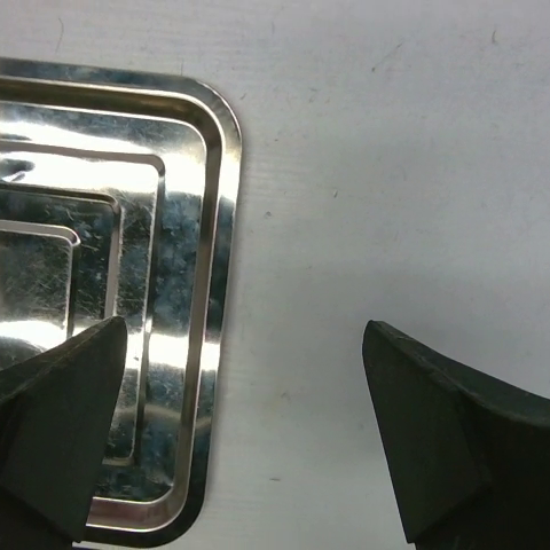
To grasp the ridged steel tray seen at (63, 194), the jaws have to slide left.
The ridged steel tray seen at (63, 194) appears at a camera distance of 244 mm.
